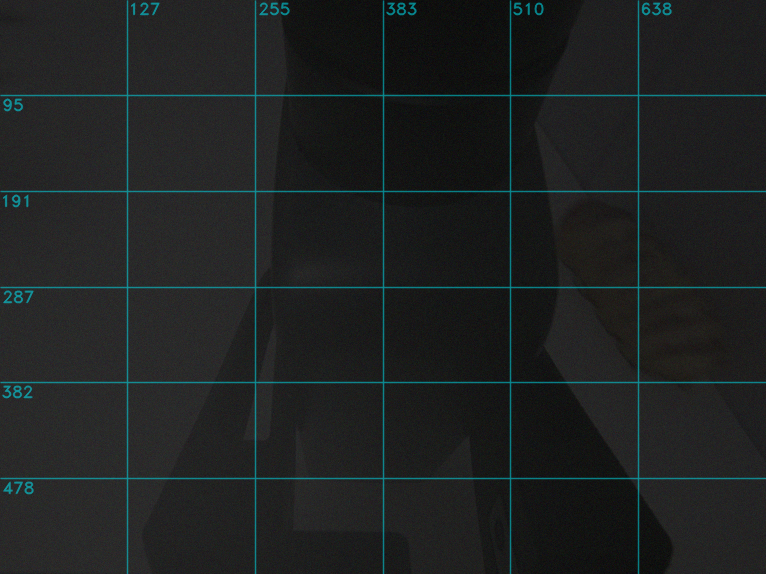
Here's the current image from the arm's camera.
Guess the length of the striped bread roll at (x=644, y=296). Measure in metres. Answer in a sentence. Lengthwise, the striped bread roll at (x=644, y=296) comes in at around 0.162 m.
